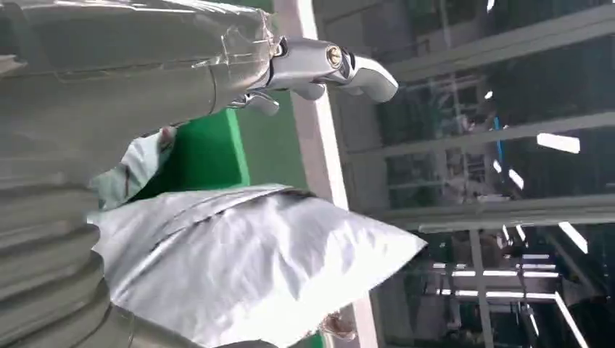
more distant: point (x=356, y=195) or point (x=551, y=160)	point (x=356, y=195)
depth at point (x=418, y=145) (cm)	174
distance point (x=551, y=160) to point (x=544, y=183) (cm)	12
